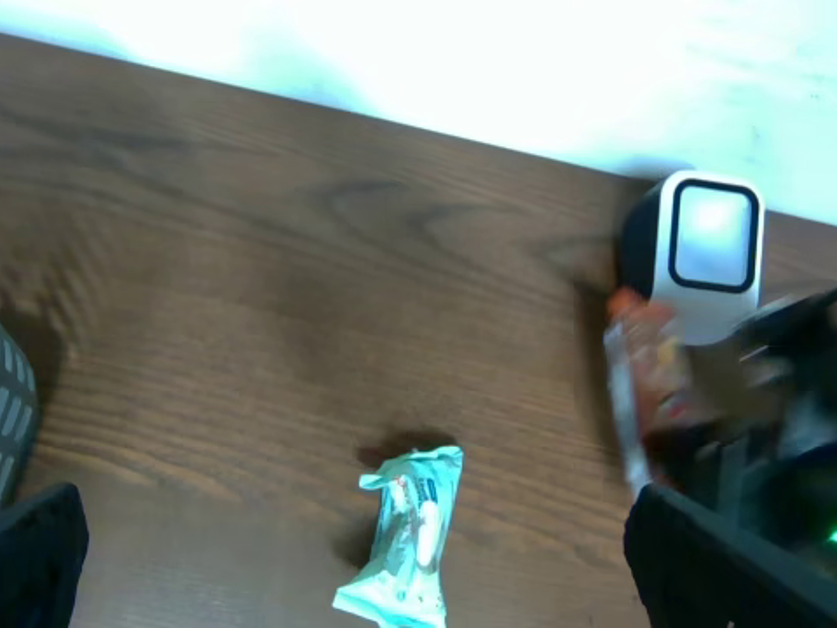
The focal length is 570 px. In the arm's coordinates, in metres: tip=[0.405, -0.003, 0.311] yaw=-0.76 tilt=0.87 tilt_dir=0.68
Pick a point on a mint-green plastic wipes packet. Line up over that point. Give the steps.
Mint-green plastic wipes packet: pixel (394, 593)
Spot straight below the gripper: (279, 544)
Error right in the image ~ 0.071 m
Error up in the image ~ -0.028 m
Image right, in the arm's axes = (cos(yaw), sin(yaw)) = (cos(-0.76), sin(-0.76)) = (0.725, -0.689)
Image up, in the arm's axes = (-sin(yaw), cos(yaw)) = (0.689, 0.725)
Move = error right * image right + error up * image up = 0.071 * (0.725, -0.689) + (-0.028) * (0.689, 0.725) = (0.032, -0.069) m
Target = tip + move = (0.405, -0.003) + (0.032, -0.069) = (0.437, -0.072) m
Distance to move = sqrt(0.032**2 + (-0.069)**2) = 0.076 m
Lined up to begin with (within 0.02 m)? 0.076 >= 0.02, so no
